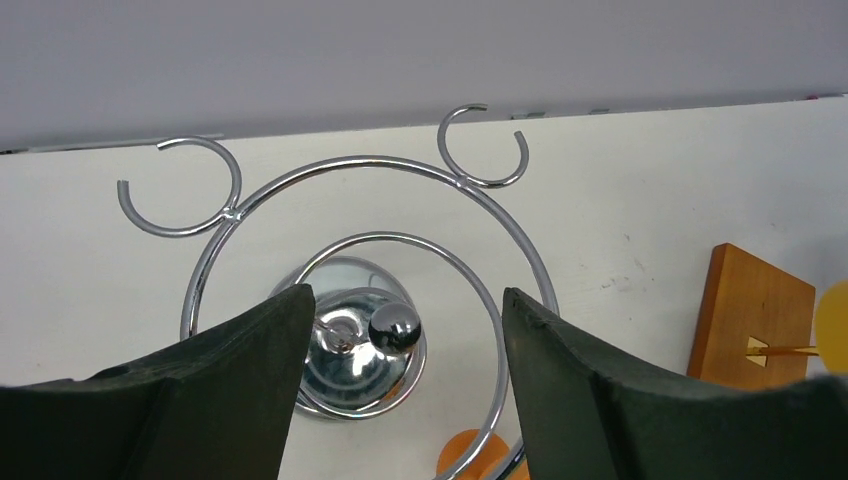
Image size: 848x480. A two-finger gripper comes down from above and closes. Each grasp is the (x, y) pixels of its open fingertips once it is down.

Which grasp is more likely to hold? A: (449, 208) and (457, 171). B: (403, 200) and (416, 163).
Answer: A

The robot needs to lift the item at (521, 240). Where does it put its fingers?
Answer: [[456, 159], [469, 216]]

